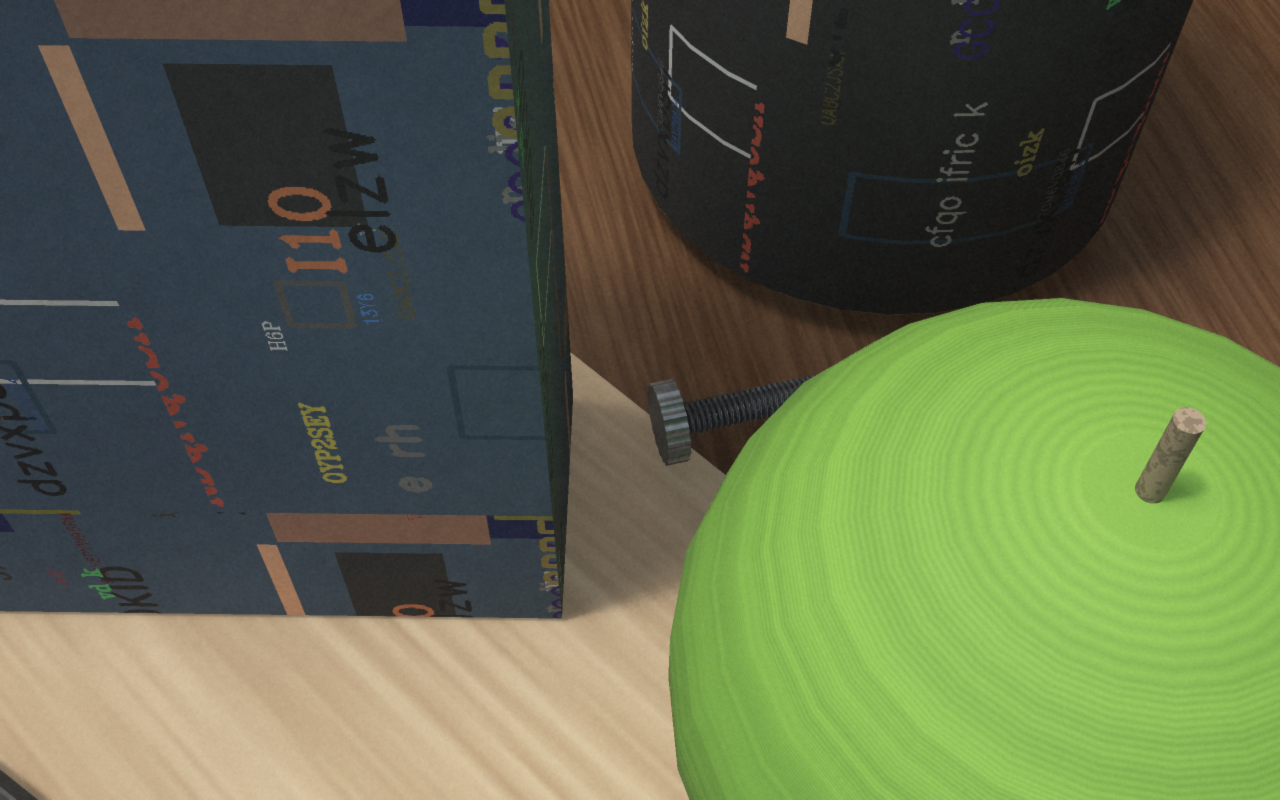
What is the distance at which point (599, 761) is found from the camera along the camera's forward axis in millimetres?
178

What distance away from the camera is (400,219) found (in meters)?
0.125

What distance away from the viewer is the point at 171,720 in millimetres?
181

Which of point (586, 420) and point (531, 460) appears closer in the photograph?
point (531, 460)

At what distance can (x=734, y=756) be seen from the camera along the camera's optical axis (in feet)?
0.413

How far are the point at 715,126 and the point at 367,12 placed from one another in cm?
9.7

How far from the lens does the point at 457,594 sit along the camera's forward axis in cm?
18.3

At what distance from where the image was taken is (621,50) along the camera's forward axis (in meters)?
0.257

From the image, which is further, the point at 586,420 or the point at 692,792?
the point at 586,420

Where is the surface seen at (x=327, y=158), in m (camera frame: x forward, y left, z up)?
(0.119, 0.027, 0.020)

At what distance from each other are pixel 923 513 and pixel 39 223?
8.2 centimetres

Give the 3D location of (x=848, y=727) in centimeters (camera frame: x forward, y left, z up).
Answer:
(11.6, -1.7, -2.7)

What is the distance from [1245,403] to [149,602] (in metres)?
0.136

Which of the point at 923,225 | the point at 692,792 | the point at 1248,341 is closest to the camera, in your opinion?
the point at 692,792

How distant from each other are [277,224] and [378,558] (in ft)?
0.200

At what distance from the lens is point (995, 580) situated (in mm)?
114

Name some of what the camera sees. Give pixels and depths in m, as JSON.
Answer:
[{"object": "bolt", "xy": [708, 413], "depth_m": 0.199}]

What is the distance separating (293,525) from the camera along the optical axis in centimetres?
16.9
